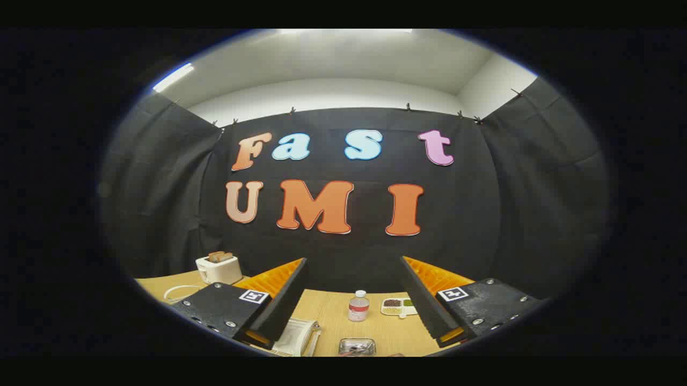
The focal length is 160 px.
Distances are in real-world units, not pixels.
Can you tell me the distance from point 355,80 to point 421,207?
0.92 meters

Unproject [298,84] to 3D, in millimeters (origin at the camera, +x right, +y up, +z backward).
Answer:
(-318, 835, -836)

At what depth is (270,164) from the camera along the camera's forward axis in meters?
0.71

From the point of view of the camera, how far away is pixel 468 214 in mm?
600

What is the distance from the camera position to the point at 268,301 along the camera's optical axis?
7.2cm

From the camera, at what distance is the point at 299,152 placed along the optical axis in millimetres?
697

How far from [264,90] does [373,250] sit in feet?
4.24

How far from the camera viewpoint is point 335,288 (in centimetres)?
63.1

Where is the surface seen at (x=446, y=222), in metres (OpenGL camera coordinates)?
(0.478, -0.083, -0.616)

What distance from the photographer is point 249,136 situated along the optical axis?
2.446 ft

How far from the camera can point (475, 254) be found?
0.58 m

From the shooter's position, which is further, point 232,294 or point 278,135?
point 278,135

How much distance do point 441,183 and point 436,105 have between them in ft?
2.10

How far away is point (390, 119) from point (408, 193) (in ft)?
1.21

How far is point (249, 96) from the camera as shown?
84.6 cm

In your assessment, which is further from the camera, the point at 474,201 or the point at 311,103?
the point at 311,103

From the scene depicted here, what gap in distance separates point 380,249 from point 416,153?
1.507ft

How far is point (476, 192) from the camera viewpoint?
59.8 cm

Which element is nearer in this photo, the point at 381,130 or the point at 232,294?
the point at 232,294

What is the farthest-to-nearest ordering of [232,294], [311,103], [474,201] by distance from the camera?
1. [311,103]
2. [474,201]
3. [232,294]

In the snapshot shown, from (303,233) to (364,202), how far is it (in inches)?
11.56

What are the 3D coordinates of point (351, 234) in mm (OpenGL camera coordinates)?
(31, -123, -649)

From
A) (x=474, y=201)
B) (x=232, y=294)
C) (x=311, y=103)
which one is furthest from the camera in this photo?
(x=311, y=103)
